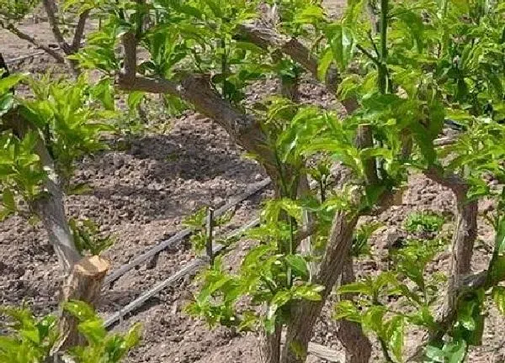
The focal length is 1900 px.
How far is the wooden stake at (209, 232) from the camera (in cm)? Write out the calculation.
Edge pixels: (209, 207), (209, 264)
Real span ≈ 10.3 cm
Apparent span = 264 − 207 = 57 px
Depth = focal length × real span / apparent span = 1900 × 10.3 / 57 = 343.3 cm
